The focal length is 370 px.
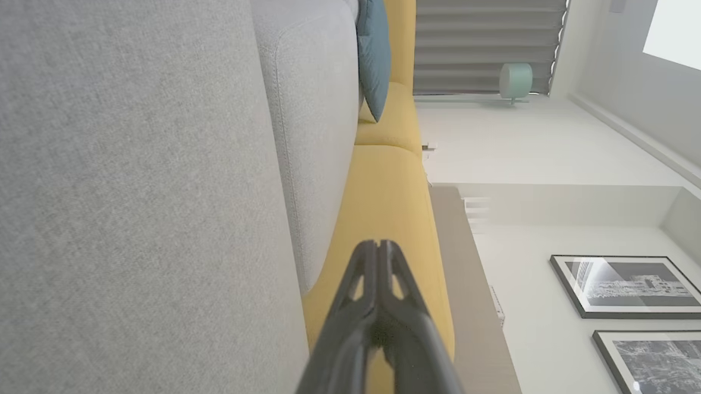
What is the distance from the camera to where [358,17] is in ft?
5.366

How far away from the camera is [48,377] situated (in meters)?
0.143

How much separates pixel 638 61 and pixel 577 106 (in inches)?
26.05

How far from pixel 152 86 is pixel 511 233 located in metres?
2.162

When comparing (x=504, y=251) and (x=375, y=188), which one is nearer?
(x=375, y=188)

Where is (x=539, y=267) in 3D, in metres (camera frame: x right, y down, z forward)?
(0.963, 0.359, 1.804)

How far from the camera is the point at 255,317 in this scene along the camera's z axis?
0.333 meters

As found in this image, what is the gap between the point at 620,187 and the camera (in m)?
1.970

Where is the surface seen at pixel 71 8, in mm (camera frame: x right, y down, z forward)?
(-112, -76, 156)

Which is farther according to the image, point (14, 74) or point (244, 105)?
point (244, 105)

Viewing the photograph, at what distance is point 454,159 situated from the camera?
7.695 ft

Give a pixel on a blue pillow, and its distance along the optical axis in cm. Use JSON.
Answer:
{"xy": [373, 44], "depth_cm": 161.6}

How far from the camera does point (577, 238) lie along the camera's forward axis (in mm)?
2000

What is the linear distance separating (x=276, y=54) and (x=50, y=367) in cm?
52.3

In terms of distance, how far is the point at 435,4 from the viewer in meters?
3.380

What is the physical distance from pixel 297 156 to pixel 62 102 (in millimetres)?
507

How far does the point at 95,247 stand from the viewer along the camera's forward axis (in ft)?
0.544
